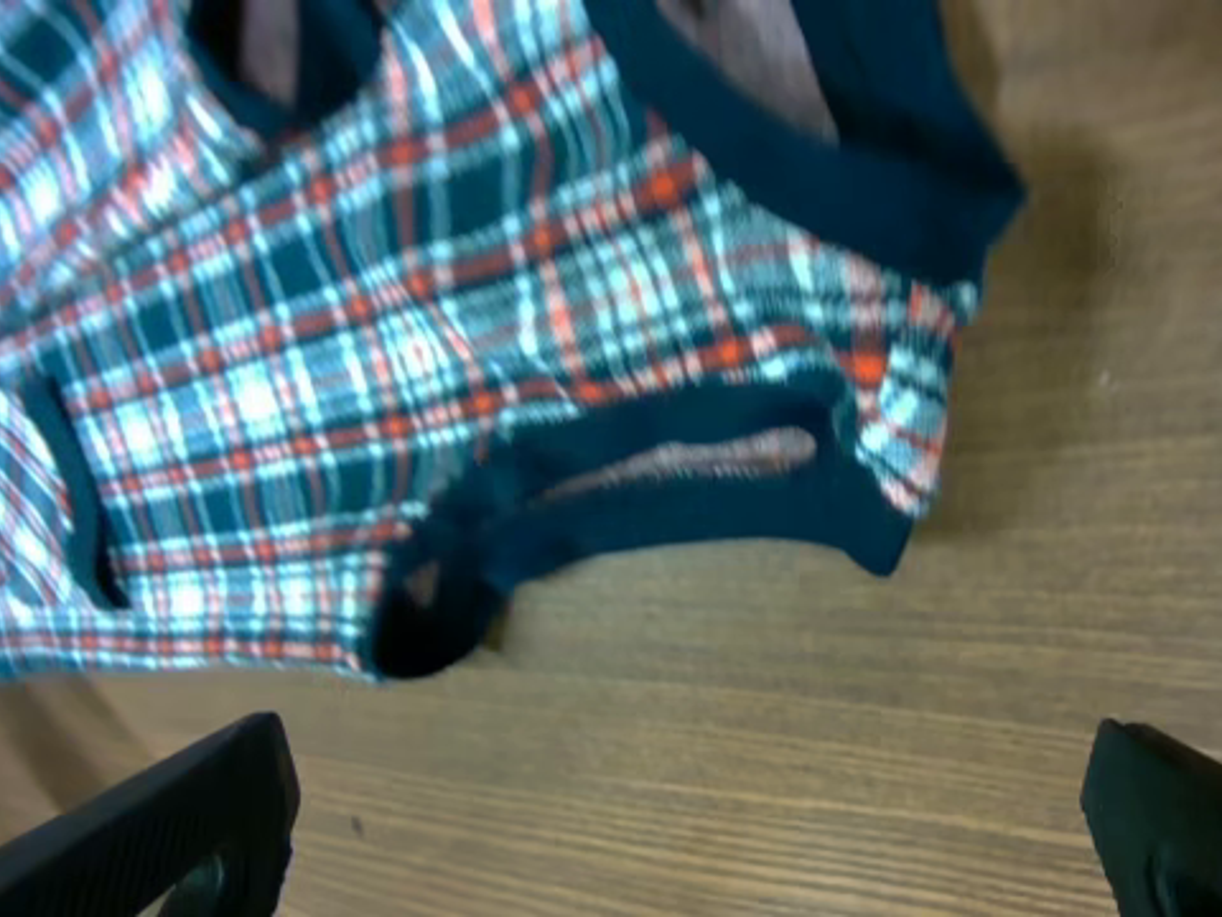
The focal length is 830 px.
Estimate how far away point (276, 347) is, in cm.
27.8
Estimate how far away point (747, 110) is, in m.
0.160
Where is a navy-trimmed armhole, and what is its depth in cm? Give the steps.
Pixel: (42, 393)
Opposite edges: (40, 377), (105, 608)
Apparent span = sqrt((105 - 40)^2 + (608 - 377)^2) = 240 px
Physical span: about 10.8 cm
Depth = focal length * physical span / apparent span = 830 * 10.8 / 240 = 37.4 cm
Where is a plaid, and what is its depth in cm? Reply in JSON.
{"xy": [482, 266], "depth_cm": 21.2}
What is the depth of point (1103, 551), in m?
0.173
